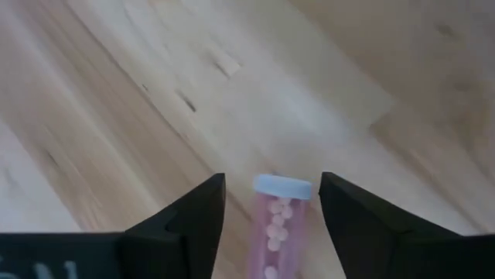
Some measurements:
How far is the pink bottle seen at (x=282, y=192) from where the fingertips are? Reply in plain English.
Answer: Measured at the fingertips, my distance to the pink bottle seen at (x=282, y=192) is 0.017 meters.
